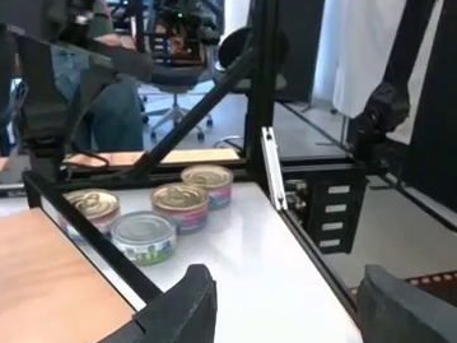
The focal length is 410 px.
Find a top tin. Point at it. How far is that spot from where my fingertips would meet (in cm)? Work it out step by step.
Where the fingertips would meet: pixel (285, 288), depth: about 11.0 cm
Top tin: pixel (176, 198), depth: about 61.8 cm
Ahead = object depth - fingertip depth = 61.8 - 11.0 = 50.8 cm
Right of the fingertips: about -11.6 cm
Down from the fingertips: about -4.6 cm
Straight-line distance = sqrt(ahead^2 + right^2 + down^2) = sqrt(50.8^2 + (-11.6)^2 + (-4.6)^2) = 52.3 cm
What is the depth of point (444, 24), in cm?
258.7
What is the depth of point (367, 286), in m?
0.095
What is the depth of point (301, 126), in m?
3.849
